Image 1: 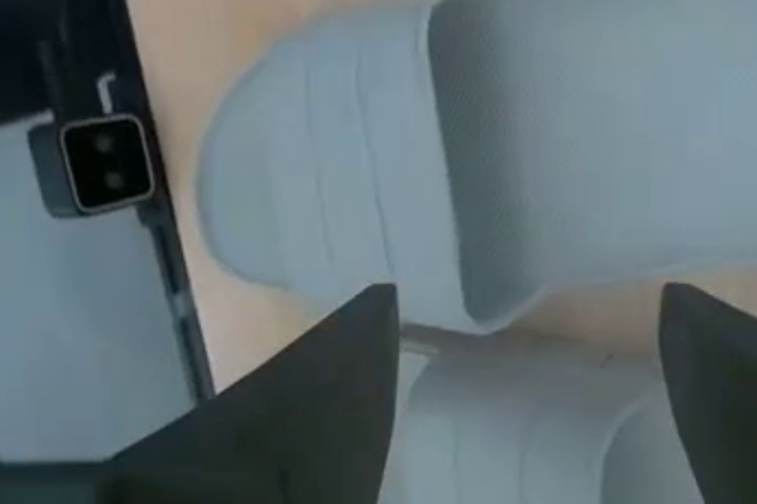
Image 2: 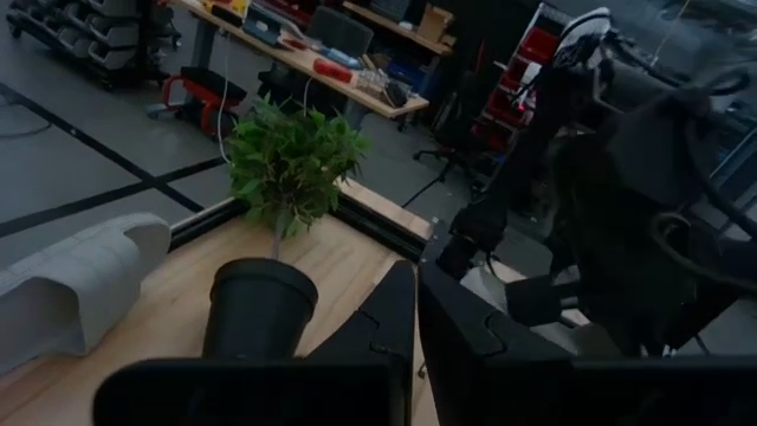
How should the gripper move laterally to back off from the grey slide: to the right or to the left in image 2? Right.
